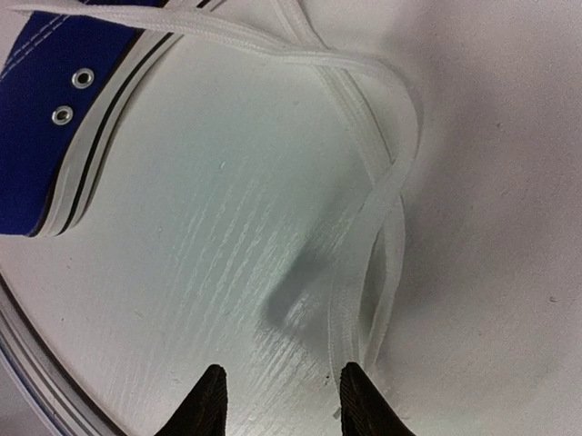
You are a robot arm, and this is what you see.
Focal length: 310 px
How far is the table seen at (227, 227) from me, looking through this camera in inches? Round it. Number only. 5
How far is the spot at pixel (247, 377) from me, looking through this camera in inches? Round it. Number only. 5
How far is the spot at pixel (147, 108) from me, looking through this camera in inches? Round it. Number only. 5
